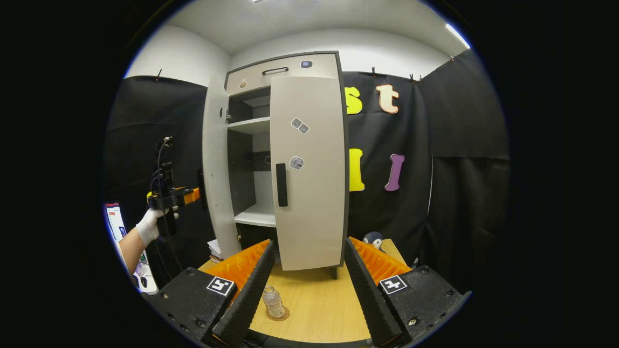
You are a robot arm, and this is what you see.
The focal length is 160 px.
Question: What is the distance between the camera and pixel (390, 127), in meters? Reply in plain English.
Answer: In this image, the depth of pixel (390, 127) is roughly 0.978 m.

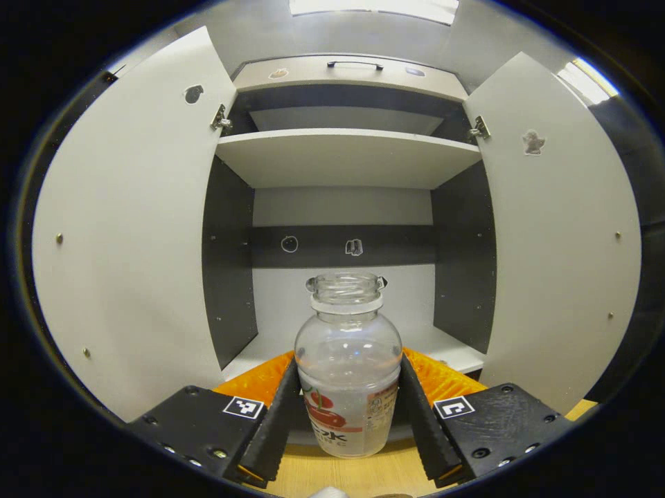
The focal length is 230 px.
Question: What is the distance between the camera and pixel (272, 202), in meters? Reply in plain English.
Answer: In this image, the depth of pixel (272, 202) is roughly 0.544 m.

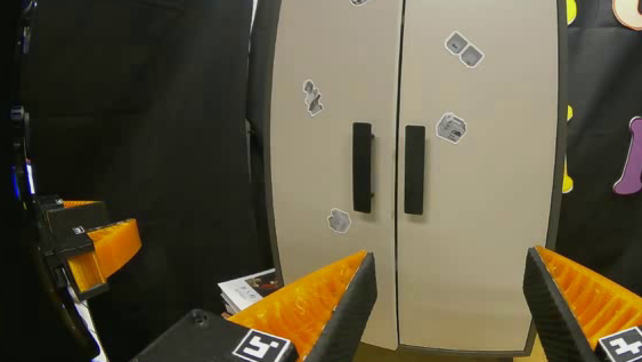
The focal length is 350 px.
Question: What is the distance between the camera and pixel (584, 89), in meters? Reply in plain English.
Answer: In this image, the depth of pixel (584, 89) is roughly 0.749 m.

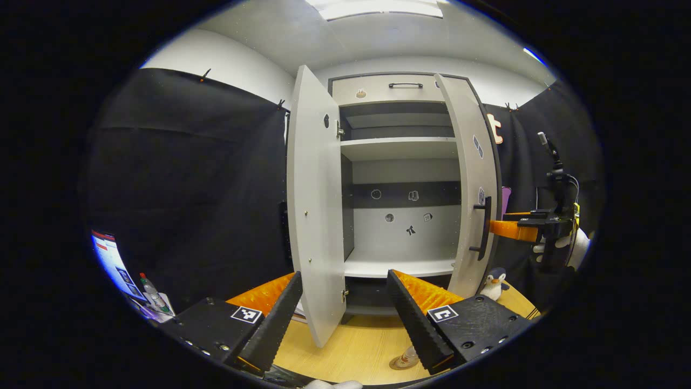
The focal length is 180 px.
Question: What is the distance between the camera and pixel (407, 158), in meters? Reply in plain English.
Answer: In this image, the depth of pixel (407, 158) is roughly 0.679 m.

